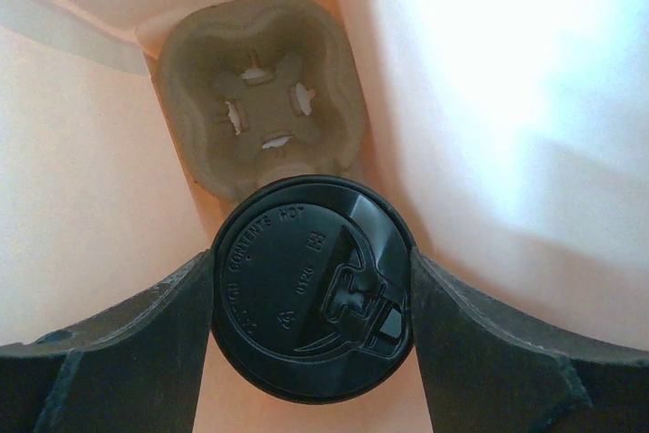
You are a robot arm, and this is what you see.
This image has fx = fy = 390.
the brown pulp cup carrier at (256,86) horizontal side vs hand: left
forward gripper travel left to the brown pulp cup carrier at (256,86) (m): 0.10
camera-to-black lid at (312,331) distance (m): 0.15
